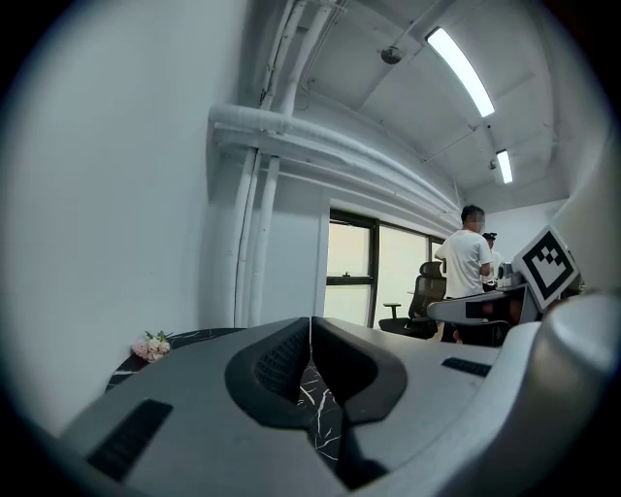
* **the spot at (399, 261) vs the spot at (288, 254) nearer:** The spot at (288, 254)
* **depth at the spot at (345, 229):** 2.01 m
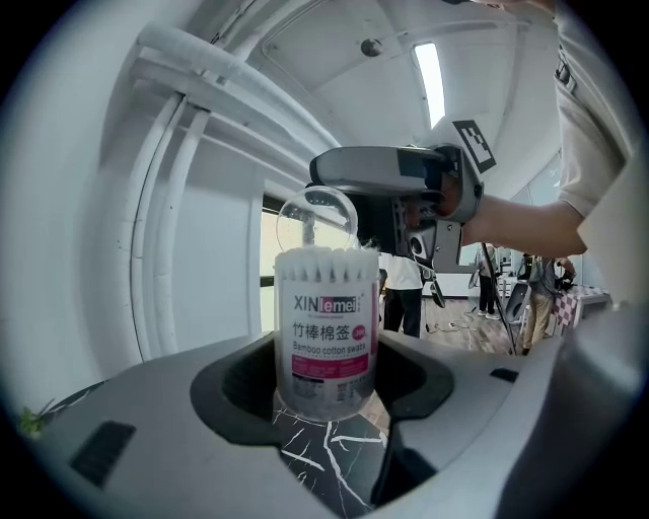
* **the spot at (245, 173) vs the spot at (202, 254) nearer:** The spot at (202, 254)
* **depth at the spot at (434, 268):** 0.12 m
